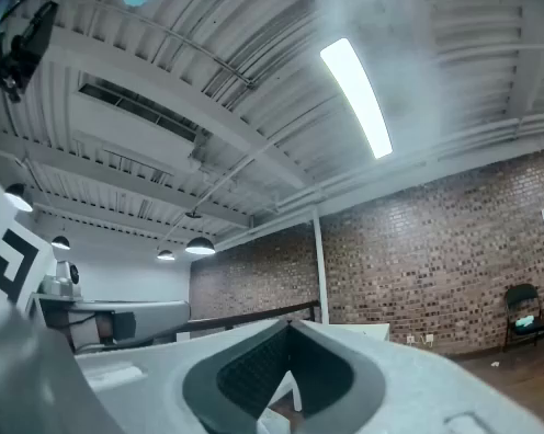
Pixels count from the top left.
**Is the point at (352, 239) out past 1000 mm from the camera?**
Yes.

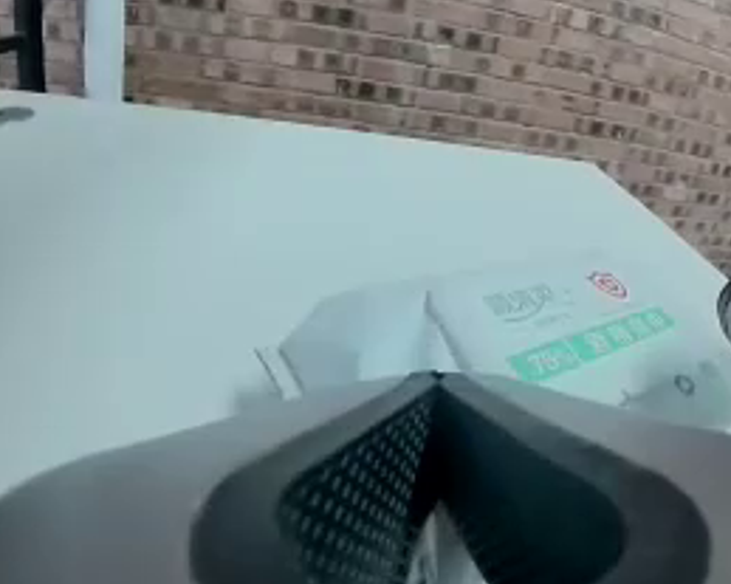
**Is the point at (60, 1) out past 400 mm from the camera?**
Yes.

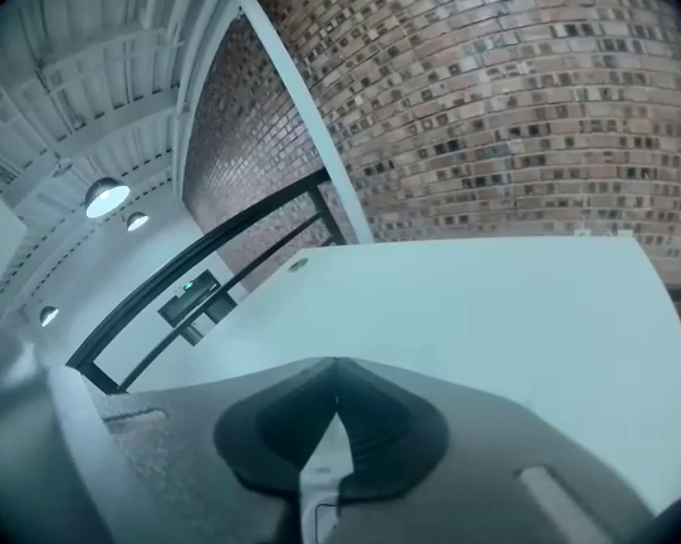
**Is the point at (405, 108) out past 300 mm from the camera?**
Yes.

